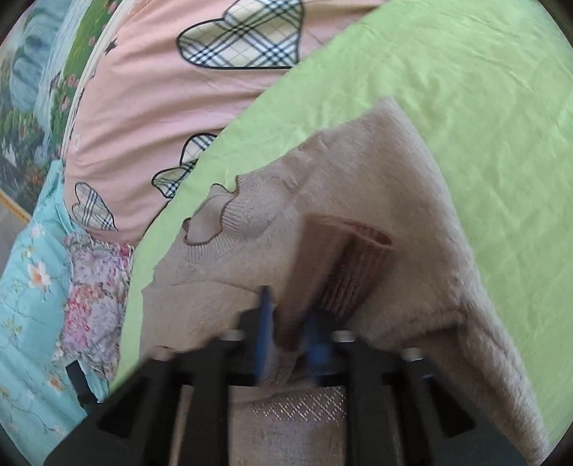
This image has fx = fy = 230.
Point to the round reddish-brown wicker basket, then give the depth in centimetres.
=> I can't spot any round reddish-brown wicker basket.
